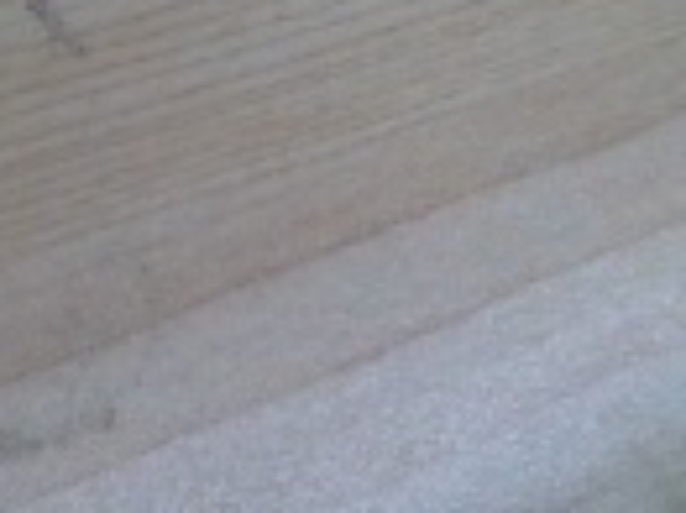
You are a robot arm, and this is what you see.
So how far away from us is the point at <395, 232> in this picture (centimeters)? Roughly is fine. The depth is 11 cm.
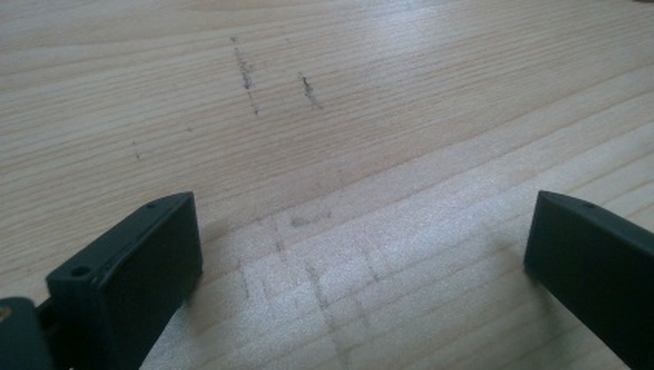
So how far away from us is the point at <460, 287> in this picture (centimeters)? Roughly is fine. The depth is 9 cm.
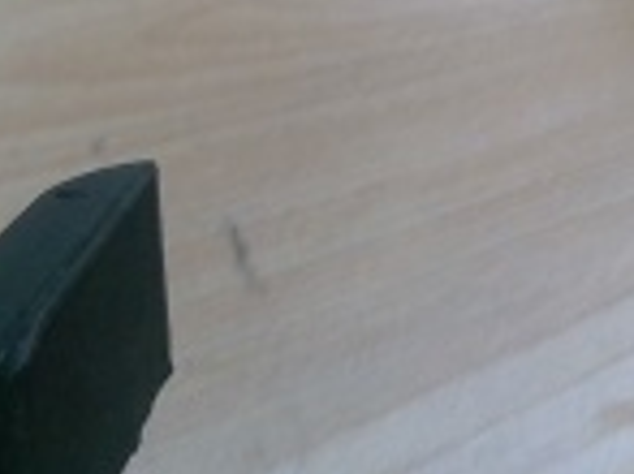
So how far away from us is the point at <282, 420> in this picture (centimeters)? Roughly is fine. The depth is 17 cm.
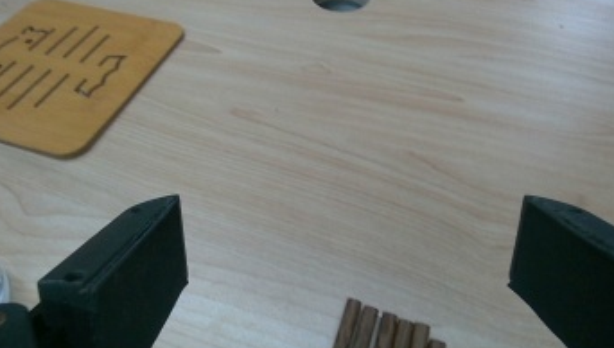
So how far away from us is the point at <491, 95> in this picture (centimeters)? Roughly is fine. The depth is 26 cm.
